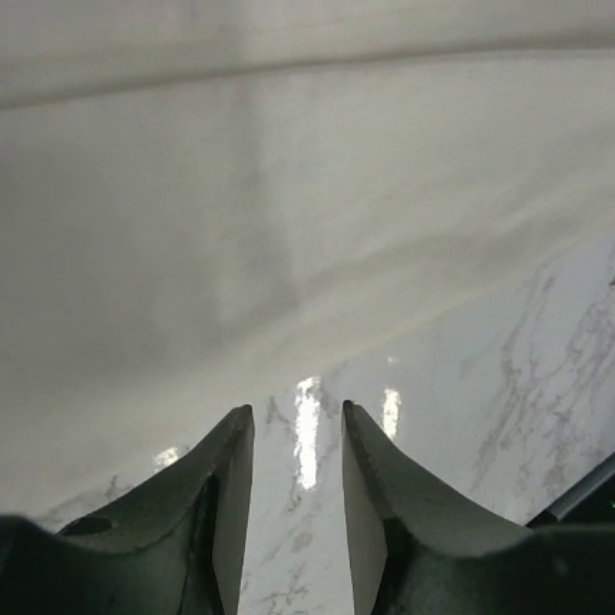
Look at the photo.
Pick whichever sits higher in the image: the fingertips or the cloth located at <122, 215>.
the cloth located at <122, 215>
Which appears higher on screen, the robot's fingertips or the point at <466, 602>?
the robot's fingertips
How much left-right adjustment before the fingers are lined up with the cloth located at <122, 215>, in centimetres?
left 4.3
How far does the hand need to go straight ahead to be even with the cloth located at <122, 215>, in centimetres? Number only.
3.4
